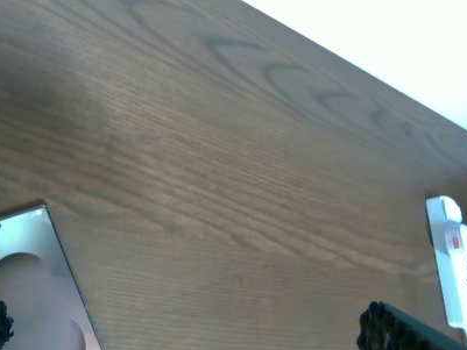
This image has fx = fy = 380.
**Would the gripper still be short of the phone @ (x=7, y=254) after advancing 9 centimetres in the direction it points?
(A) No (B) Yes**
B

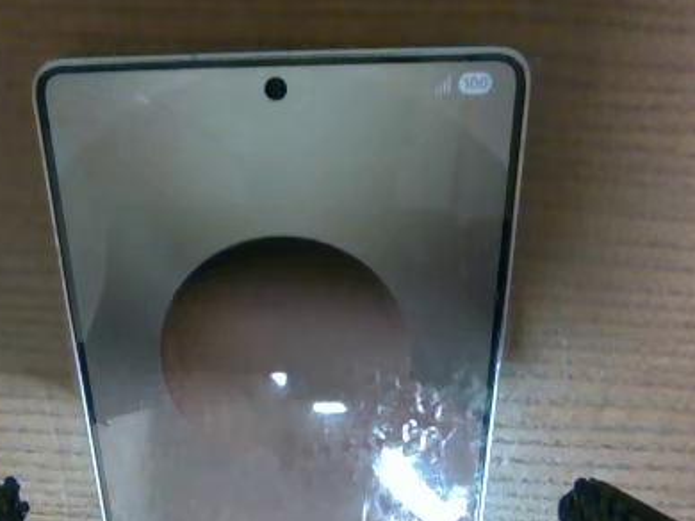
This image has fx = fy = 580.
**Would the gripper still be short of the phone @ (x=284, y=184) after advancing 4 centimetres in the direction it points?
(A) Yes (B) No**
B

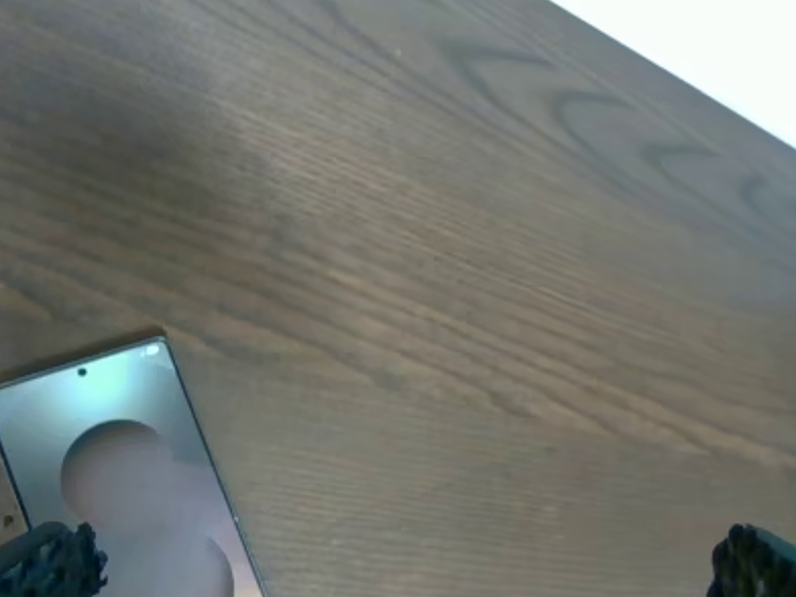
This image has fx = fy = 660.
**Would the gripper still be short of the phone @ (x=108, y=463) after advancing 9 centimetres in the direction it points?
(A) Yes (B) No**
A

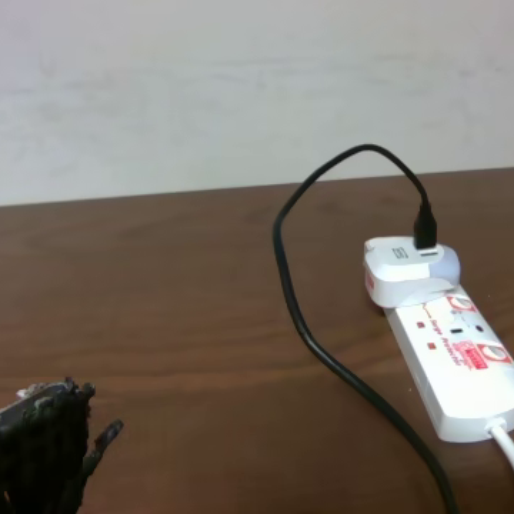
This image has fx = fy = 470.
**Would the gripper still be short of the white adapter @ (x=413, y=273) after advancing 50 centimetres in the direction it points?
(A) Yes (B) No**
B

